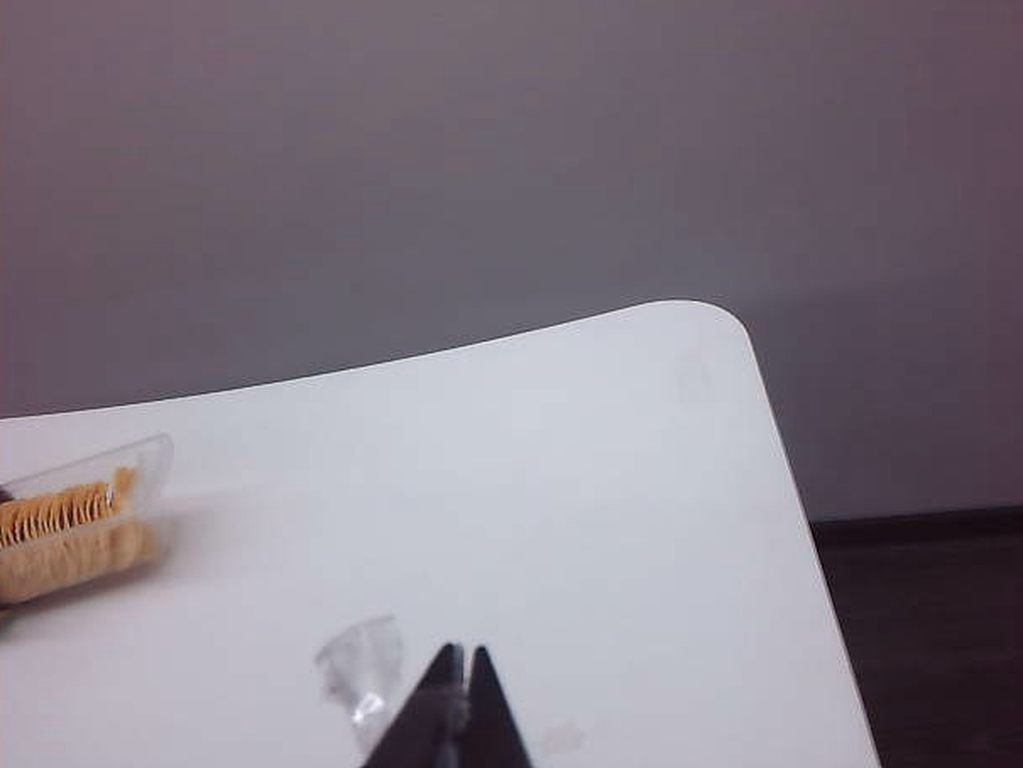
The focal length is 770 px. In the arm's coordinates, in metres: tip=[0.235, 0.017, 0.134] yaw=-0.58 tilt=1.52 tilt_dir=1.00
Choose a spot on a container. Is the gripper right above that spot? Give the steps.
Container: pixel (78, 523)
Going straight down, the gripper lands: below the image
Error right in the image ≈ -0.245 m
Error up in the image ≈ 0.195 m
Image right, in the arm's axes = (cos(yaw), sin(yaw)) = (cos(-0.58), sin(-0.58)) = (0.836, -0.548)
Image up, in the arm's axes = (-sin(yaw), cos(yaw)) = (0.548, 0.836)
Move = error right × image right + error up × image up = -0.245 × (0.836, -0.548) + 0.195 × (0.548, 0.836) = (-0.098, 0.297) m
Goal = tip + move = (0.235, 0.017) + (-0.098, 0.297) = (0.137, 0.314) m
Distance to move = √((-0.098)² + 0.297²) = 0.313 m
Lined up (within 0.02 m)? 0.313 ≥ 0.02, so no
